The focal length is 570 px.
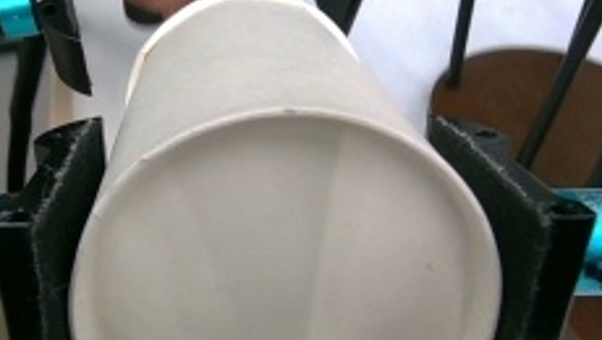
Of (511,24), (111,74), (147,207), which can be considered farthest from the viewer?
(511,24)

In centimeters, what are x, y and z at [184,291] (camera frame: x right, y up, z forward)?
(-1.5, -1.6, 7.1)

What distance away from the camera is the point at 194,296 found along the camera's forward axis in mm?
72

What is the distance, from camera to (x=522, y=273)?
80 mm

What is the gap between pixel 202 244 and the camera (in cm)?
6.9

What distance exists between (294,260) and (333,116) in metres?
0.02

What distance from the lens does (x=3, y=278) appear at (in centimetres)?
6.9

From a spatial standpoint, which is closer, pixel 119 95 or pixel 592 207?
pixel 592 207

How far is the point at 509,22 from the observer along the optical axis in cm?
37.0

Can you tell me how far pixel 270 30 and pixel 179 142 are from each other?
1.66 inches

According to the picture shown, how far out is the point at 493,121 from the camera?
29.0cm

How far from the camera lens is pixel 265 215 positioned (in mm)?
68

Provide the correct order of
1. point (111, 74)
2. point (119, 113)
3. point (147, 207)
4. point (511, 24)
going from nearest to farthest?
point (147, 207), point (119, 113), point (111, 74), point (511, 24)

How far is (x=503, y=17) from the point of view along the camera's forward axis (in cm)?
37.4

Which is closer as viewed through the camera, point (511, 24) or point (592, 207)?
point (592, 207)

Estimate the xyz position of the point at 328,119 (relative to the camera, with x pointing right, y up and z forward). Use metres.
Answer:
(0.003, 0.006, 0.065)

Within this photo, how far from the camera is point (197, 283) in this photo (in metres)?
0.07

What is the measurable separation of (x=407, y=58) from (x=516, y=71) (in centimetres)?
5.9

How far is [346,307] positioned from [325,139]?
0.90 inches

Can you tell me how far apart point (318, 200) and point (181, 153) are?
0.02 meters

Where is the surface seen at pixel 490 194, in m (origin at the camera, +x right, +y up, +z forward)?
(0.027, -0.004, 0.087)
